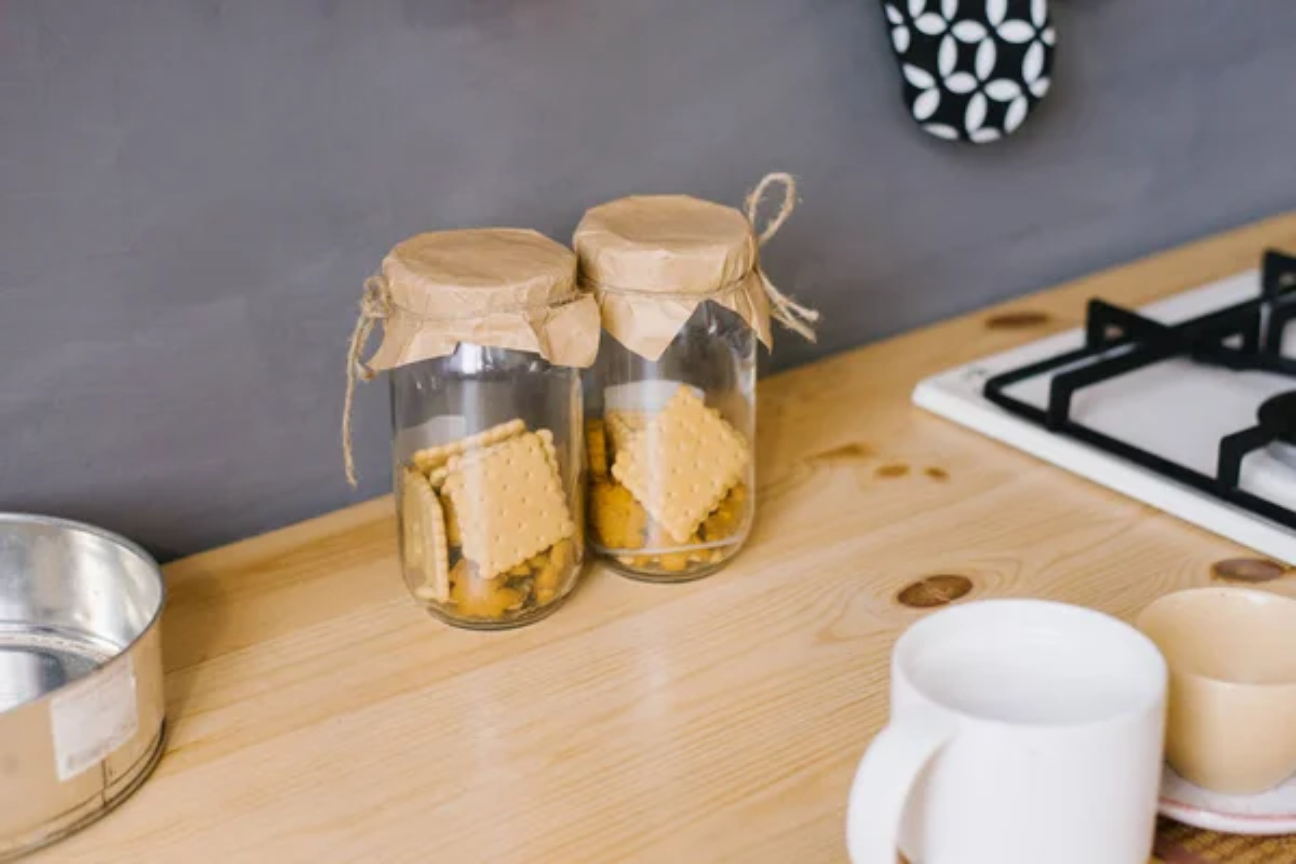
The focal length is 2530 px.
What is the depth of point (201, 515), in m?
1.136
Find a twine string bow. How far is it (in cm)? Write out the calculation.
Location: (785, 210)
Endpoints: (765, 176), (800, 335)
Size in pixels = √((800 - 765)² + (335 - 176)²) = 163 px
True size ≈ 7.7 cm
Distance from the camera = focal length · true size / size in pixels = 2530 · 7.7 / 163 = 119.5 cm
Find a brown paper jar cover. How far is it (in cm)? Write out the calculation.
Location: (482, 299)
Endpoints: (368, 294), (597, 305)
Size in pixels = √((597 - 368)² + (305 - 294)²) = 229 px
True size ≈ 9.2 cm
Distance from the camera = focal length · true size / size in pixels = 2530 · 9.2 / 229 = 101.6 cm
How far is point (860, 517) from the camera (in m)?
1.149
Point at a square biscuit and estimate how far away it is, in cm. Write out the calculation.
Location: (683, 463)
Endpoints: (655, 519), (709, 409)
Size in pixels = √((709 - 655)² + (519 - 409)²) = 123 px
True size ≈ 5.3 cm
Distance from the camera = focal length · true size / size in pixels = 2530 · 5.3 / 123 = 109.0 cm
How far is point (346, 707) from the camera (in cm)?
102.0
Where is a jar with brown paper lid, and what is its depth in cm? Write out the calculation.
Location: (679, 374)
Endpoints: (662, 577), (692, 197)
Size in pixels = √((692 - 662)² + (577 - 197)²) = 381 px
True size ≈ 16.4 cm
Distance from the camera = focal length · true size / size in pixels = 2530 · 16.4 / 381 = 108.9 cm
